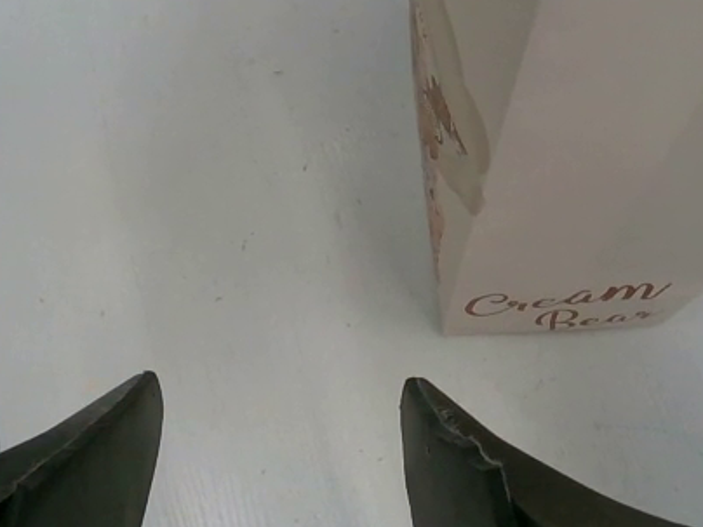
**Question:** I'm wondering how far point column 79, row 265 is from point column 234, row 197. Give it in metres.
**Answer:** 0.096 metres

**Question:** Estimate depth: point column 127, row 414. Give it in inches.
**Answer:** 4.7 inches

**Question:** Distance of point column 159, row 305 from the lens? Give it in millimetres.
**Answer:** 367 millimetres

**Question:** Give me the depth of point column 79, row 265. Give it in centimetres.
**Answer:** 37.8 centimetres

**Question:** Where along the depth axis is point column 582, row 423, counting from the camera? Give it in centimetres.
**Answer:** 33.4 centimetres

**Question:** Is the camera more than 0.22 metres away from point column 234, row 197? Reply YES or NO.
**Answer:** YES

